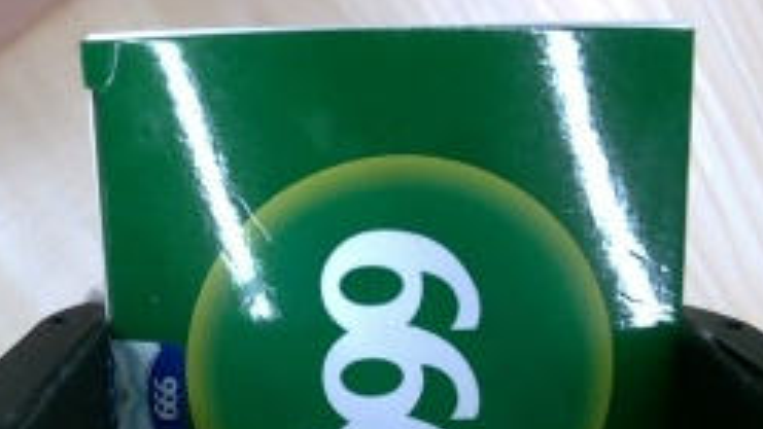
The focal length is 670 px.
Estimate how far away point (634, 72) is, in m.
0.080
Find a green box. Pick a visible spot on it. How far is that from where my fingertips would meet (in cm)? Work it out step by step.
Where the fingertips would meet: pixel (375, 341), depth ~ 11.2 cm
Green box: pixel (393, 192), depth ~ 8.3 cm
Forward = object depth - fingertip depth = 8.3 - 11.2 = -2.9 cm
Right of the fingertips ~ 0.0 cm
Down from the fingertips ~ -2.0 cm
Straight-line distance = sqrt(forward**2 + right**2 + down**2) = sqrt((-2.9)**2 + 0.0**2 + (-2.0)**2) = 3.5 cm
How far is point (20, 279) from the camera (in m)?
0.257
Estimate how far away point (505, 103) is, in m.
0.081
